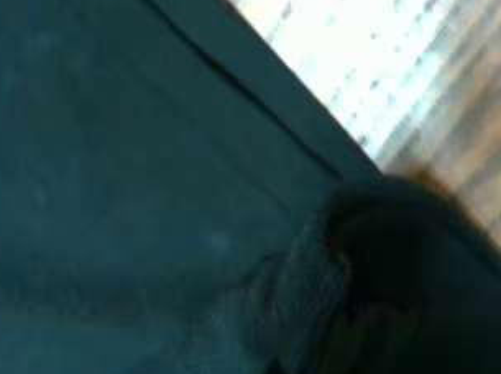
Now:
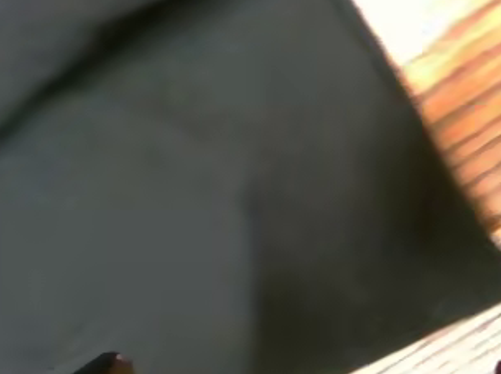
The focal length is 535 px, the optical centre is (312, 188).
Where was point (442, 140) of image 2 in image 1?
out of view
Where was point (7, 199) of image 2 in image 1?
out of view
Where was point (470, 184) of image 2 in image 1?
out of view
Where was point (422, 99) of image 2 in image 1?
out of view
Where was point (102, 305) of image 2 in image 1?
out of view
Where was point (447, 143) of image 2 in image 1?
out of view
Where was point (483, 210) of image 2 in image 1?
out of view
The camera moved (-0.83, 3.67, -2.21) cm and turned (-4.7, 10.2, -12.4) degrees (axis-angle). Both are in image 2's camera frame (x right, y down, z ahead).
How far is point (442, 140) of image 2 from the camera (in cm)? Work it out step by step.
Same point in image 1: out of view, so can't triangulate
Depth ≈ 14.5 cm
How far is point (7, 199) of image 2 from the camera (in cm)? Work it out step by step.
Same point in image 1: out of view, so can't triangulate
Depth ≈ 16.9 cm
